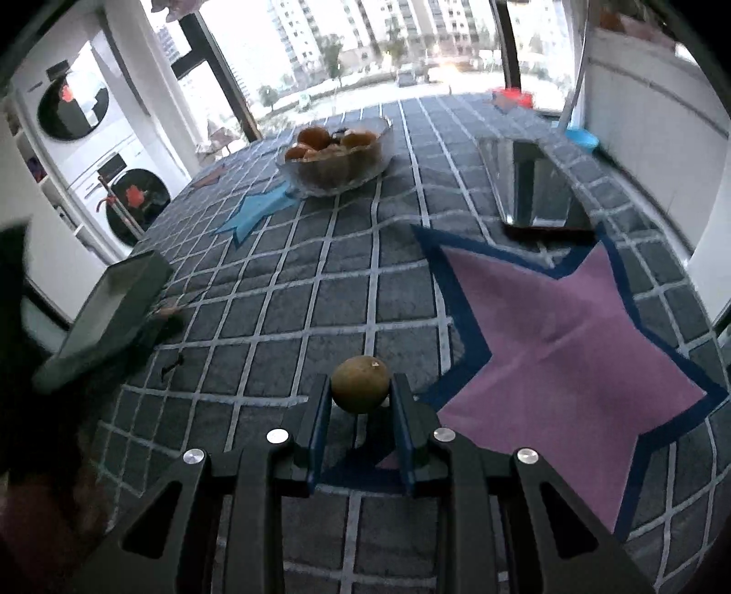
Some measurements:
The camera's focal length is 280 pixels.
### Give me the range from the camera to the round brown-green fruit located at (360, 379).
The camera is 0.105 m from the round brown-green fruit located at (360, 379).

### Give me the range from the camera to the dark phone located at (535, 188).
The camera is 0.176 m from the dark phone located at (535, 188).

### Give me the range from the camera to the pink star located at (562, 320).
The camera is 0.116 m from the pink star located at (562, 320).

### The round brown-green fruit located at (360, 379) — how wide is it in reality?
Somewhere near 0.023 m.

